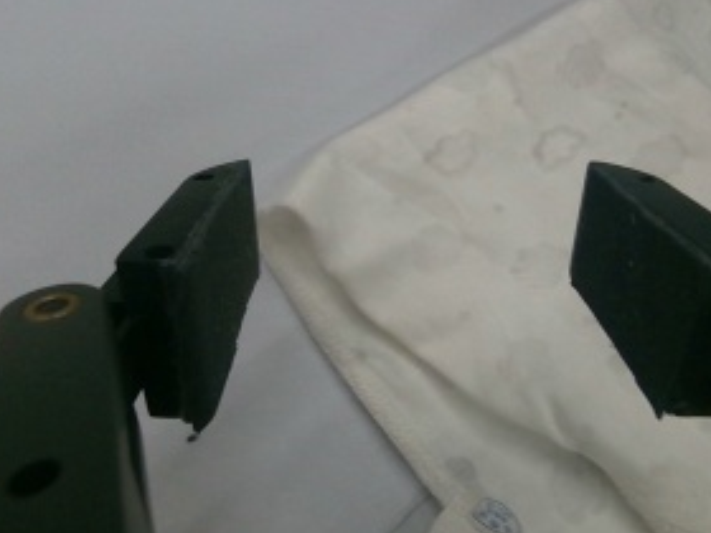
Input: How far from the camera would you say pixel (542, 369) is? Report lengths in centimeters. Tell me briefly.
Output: The camera sees pixel (542, 369) at a depth of 14.7 cm.
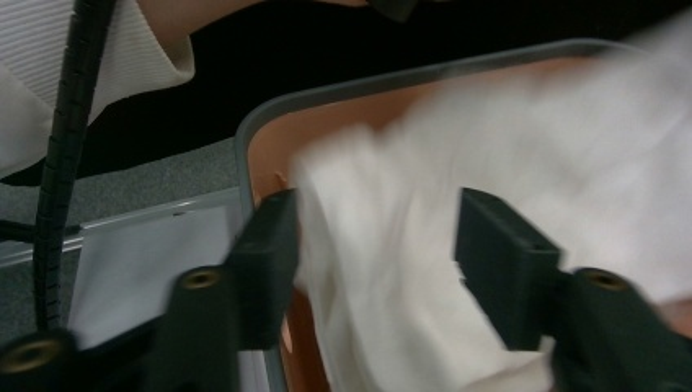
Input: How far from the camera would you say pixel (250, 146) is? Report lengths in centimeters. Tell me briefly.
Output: The camera sees pixel (250, 146) at a depth of 20.0 cm.
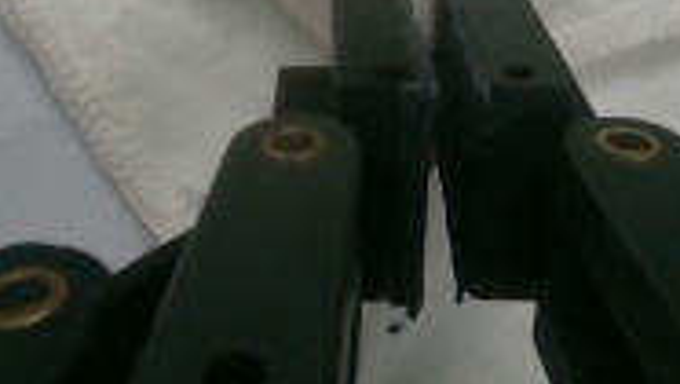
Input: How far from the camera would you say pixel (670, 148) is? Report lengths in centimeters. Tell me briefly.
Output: The camera sees pixel (670, 148) at a depth of 7.3 cm.
